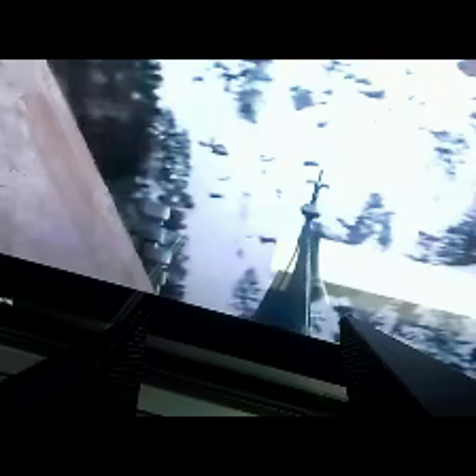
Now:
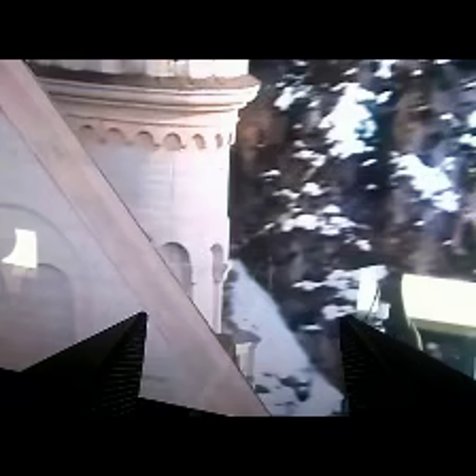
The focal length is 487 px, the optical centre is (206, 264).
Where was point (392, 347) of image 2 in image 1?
on the gripper
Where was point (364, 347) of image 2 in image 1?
on the gripper
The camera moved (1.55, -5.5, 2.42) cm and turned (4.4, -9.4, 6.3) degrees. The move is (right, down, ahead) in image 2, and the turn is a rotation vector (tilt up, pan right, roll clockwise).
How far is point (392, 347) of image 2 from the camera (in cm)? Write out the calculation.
Same point in image 1: it moves with the camera, so can't triangulate
Depth by eye ≈ 14.6 cm
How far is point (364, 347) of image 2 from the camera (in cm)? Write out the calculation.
Same point in image 1: it moves with the camera, so can't triangulate
Depth by eye ≈ 14.8 cm
